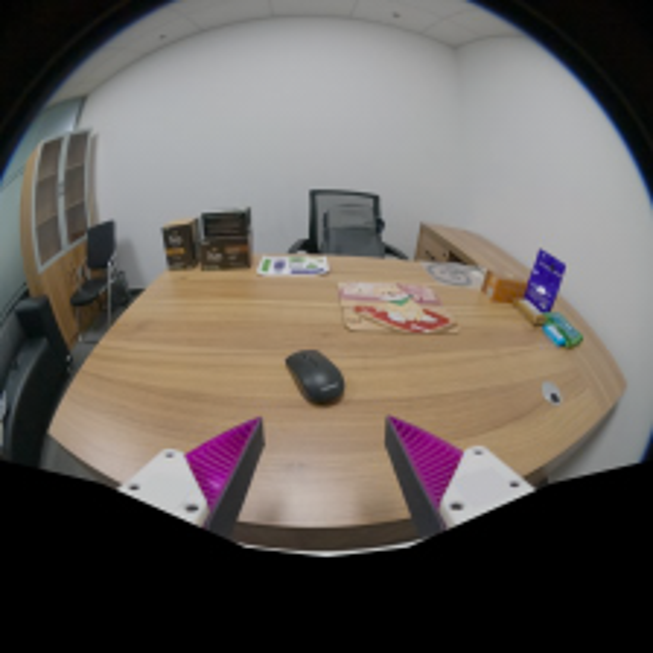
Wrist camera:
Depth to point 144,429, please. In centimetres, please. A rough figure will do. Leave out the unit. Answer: 26
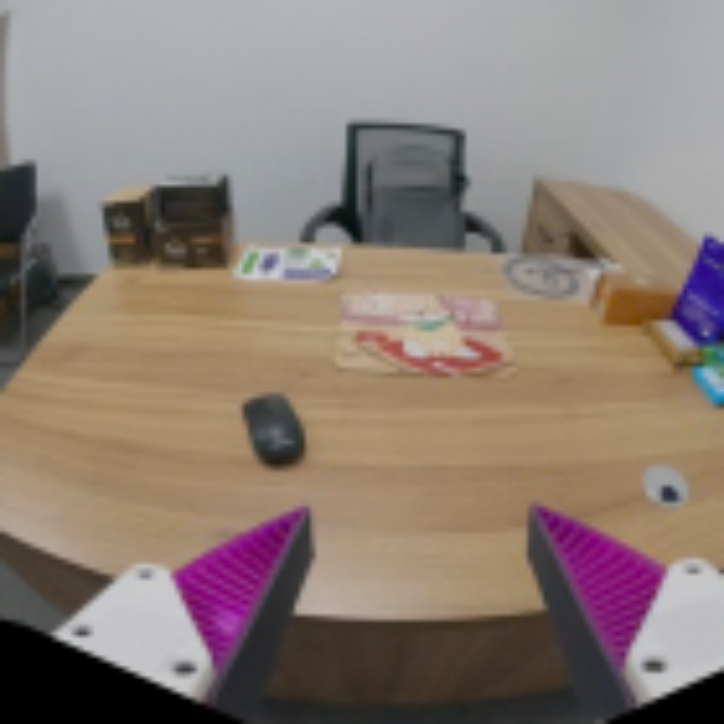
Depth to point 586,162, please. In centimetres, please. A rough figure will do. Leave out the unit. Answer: 177
